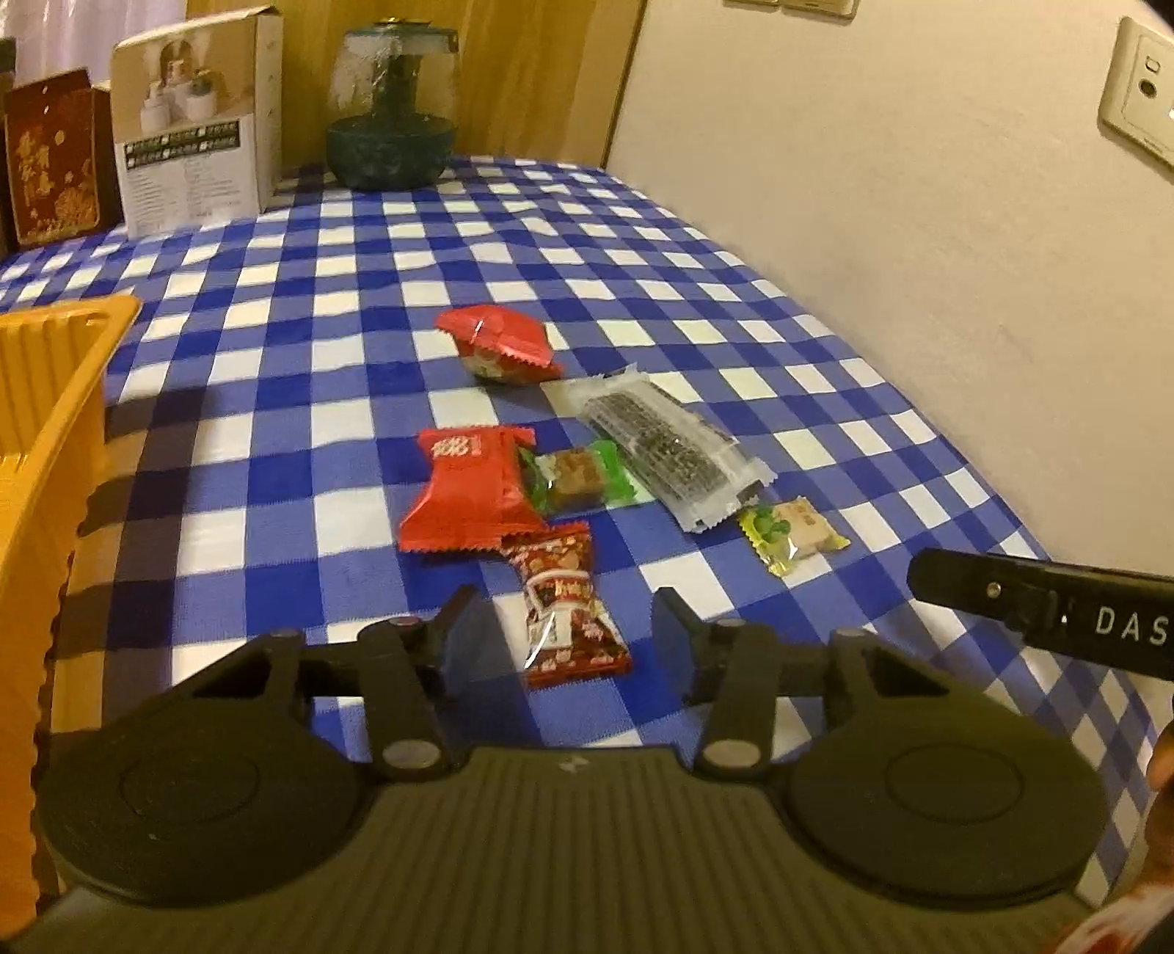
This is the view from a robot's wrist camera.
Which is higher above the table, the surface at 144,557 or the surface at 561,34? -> The surface at 561,34 is higher.
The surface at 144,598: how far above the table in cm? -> Its height is 0.0cm.
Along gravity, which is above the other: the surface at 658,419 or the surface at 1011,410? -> The surface at 1011,410 is higher.
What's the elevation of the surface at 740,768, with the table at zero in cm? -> Its height is 9.4cm.
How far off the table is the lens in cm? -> The camera is at 15.5cm.
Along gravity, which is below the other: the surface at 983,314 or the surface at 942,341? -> It's the surface at 942,341.
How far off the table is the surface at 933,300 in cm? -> Its height is 7.1cm.
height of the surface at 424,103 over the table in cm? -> Its height is 8.7cm.
